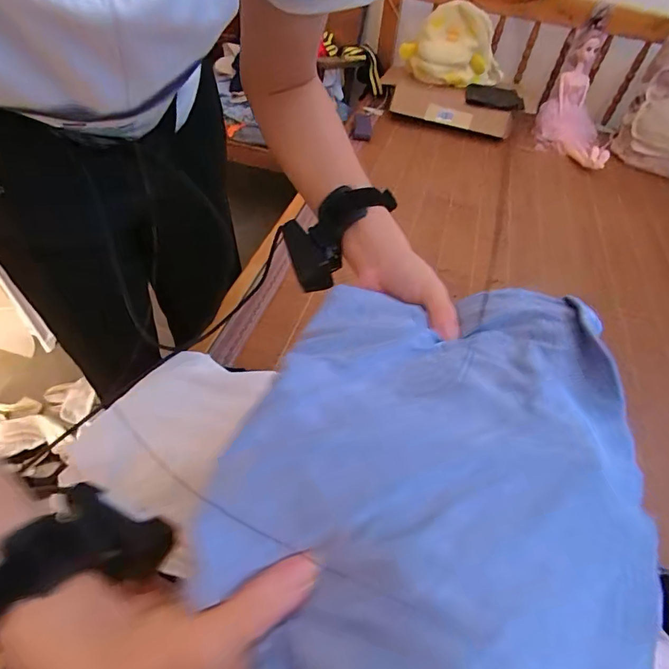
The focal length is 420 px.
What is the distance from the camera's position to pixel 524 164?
1276 mm

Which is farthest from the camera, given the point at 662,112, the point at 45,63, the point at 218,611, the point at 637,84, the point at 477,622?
the point at 637,84

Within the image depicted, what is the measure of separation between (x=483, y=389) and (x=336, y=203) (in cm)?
21.1

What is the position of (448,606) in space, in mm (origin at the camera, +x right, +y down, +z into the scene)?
(42, 99, 153)

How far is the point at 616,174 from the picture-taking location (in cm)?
123.1

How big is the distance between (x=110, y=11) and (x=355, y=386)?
20.7cm

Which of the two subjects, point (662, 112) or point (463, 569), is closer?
point (463, 569)

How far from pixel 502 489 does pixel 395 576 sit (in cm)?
5.7

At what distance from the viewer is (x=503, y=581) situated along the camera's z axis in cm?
16.0

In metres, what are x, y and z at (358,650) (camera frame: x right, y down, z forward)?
(0.009, 0.117, 0.156)

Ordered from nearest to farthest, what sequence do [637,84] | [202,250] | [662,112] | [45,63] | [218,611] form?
[218,611]
[45,63]
[202,250]
[662,112]
[637,84]

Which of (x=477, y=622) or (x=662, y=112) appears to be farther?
(x=662, y=112)

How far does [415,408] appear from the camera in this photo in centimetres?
21.2

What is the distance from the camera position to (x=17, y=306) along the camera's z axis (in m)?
0.995

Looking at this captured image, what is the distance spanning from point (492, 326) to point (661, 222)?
3.767 feet

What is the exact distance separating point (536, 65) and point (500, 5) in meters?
0.217

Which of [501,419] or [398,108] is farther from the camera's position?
[398,108]

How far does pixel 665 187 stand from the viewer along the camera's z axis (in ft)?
3.927

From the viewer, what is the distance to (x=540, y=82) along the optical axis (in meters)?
1.375

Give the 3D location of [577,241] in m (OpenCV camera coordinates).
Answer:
(0.556, -0.213, 0.963)

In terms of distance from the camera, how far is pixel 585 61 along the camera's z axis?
4.209 ft

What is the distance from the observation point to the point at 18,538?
19.8 cm

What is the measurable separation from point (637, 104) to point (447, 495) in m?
1.576
